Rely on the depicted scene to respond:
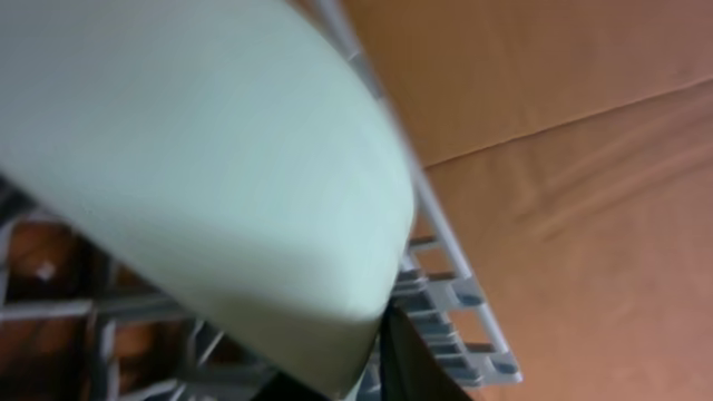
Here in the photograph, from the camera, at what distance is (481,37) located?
265mm

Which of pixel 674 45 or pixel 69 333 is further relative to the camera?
pixel 674 45

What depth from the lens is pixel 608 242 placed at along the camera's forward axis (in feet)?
1.06

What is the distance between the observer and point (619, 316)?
36.2cm

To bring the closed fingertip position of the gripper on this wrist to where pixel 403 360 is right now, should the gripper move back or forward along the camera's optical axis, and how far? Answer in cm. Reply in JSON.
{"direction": "back", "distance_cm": 3.0}

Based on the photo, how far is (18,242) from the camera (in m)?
0.14

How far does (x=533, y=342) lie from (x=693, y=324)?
144 millimetres

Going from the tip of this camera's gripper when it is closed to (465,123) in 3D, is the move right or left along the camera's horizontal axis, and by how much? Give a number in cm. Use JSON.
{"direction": "right", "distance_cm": 9.5}

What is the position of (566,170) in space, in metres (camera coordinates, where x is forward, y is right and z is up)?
(0.300, 0.178, 0.023)

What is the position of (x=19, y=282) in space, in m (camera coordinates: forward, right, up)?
(0.135, -0.125, -0.031)

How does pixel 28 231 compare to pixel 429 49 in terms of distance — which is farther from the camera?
pixel 429 49

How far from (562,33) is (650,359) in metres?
0.35

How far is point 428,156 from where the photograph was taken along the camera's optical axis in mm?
331

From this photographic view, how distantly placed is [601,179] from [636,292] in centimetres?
13.3

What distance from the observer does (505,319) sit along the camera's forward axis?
0.41 metres

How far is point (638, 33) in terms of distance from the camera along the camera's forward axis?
23.4cm

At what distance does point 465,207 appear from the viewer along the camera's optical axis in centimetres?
34.8

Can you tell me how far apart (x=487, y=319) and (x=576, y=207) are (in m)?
0.12

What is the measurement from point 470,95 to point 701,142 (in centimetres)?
16.4

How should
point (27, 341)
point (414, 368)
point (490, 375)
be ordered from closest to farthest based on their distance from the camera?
1. point (414, 368)
2. point (27, 341)
3. point (490, 375)

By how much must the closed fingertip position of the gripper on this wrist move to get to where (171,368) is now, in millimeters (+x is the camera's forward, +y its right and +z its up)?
(76, -87, -46)

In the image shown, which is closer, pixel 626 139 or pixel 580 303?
pixel 626 139

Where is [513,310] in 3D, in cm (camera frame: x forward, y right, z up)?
(39.7, 17.6, -12.3)

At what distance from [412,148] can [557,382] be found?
0.35 metres

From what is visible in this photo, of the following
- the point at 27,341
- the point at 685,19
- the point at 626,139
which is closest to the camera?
the point at 27,341

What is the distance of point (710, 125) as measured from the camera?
0.25 meters

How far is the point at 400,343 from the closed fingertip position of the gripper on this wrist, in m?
0.03
